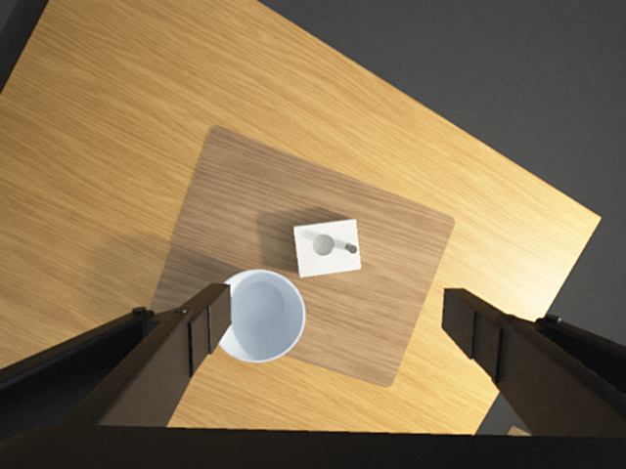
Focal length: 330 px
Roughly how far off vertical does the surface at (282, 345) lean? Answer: approx. 21 deg
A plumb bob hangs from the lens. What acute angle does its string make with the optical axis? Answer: approx. 7 deg
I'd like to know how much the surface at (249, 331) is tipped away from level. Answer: approx. 59 deg
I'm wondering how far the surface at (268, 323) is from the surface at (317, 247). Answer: approx. 5in
